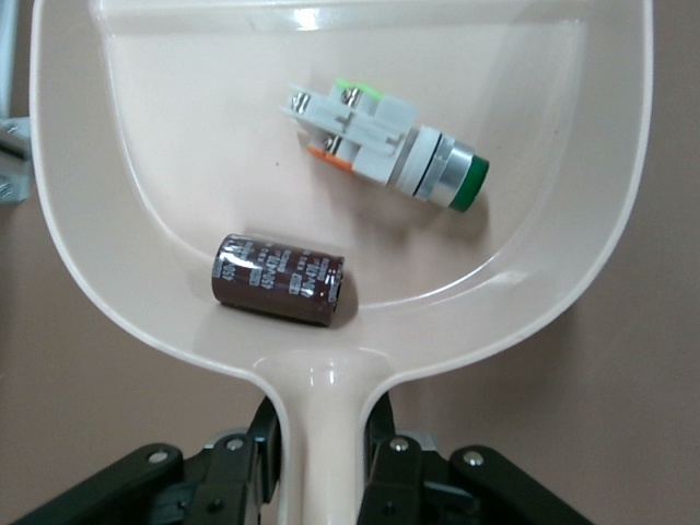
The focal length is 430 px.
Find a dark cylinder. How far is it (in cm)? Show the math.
Location: (260, 276)
Edges: (213, 265), (338, 292)
Size in pixels = sqrt((338 - 213)^2 + (292 - 265)^2) = 128 px
Real size: about 5.7 cm
Depth = focal length * real size / size in pixels = 430 * 5.7 / 128 = 19.1 cm
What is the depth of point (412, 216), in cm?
20.7
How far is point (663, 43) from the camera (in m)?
0.312
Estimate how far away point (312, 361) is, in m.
0.155
